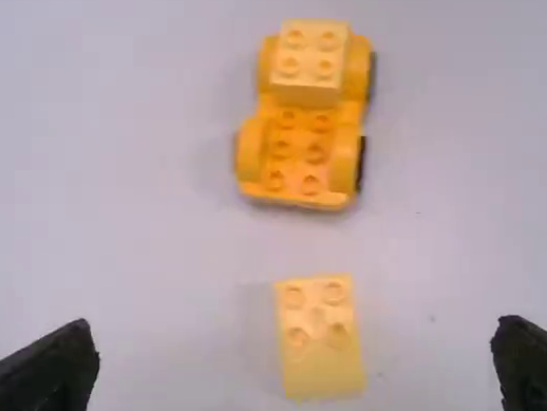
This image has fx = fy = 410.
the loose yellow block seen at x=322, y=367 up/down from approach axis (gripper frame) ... 2 inches down
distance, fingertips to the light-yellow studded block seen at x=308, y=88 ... 5 inches
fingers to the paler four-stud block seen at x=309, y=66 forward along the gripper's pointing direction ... 5 inches
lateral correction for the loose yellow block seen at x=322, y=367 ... right
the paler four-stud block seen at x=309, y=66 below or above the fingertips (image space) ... above
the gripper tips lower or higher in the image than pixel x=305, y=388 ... higher
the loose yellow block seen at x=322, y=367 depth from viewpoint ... 6 inches
